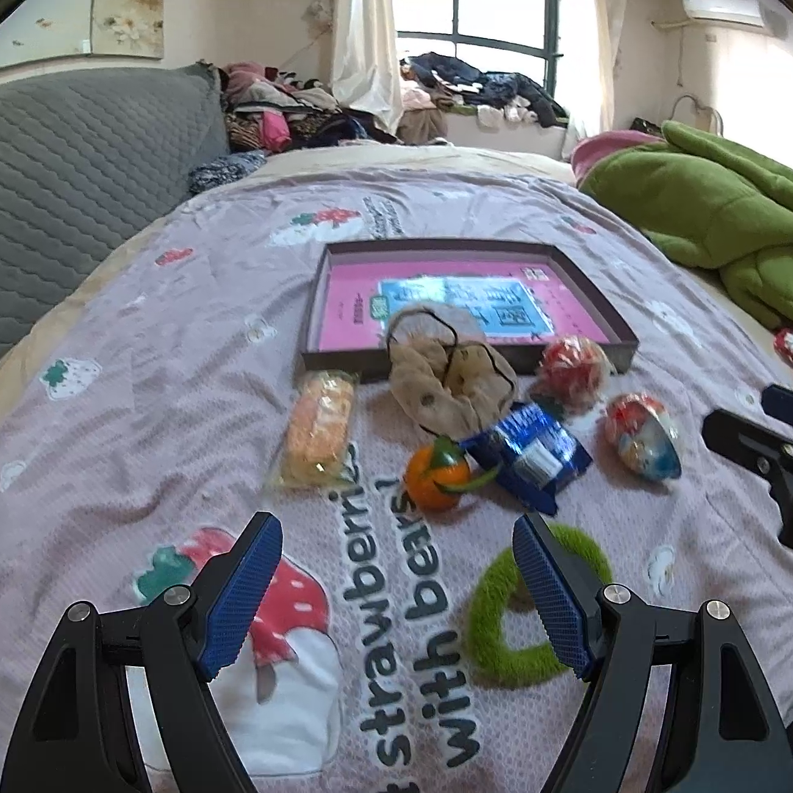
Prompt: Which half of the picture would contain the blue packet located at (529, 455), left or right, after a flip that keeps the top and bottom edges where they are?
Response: left

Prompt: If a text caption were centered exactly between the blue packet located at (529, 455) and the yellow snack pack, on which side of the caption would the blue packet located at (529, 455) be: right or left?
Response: right

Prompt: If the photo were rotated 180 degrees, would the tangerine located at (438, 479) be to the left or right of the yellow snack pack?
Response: left

